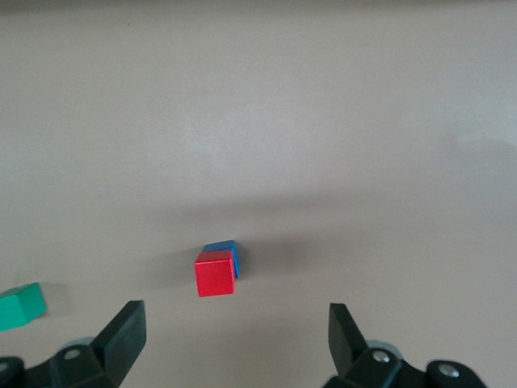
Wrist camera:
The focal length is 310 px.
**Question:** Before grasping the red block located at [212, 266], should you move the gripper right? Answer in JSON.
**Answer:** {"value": false}

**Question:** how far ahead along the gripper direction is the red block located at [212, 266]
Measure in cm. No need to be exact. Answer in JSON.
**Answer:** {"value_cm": 24}

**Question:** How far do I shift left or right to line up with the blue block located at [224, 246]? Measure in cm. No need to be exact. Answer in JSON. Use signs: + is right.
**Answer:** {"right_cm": -4}

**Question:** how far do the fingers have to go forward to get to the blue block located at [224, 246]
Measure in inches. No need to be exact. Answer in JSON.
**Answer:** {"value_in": 12}

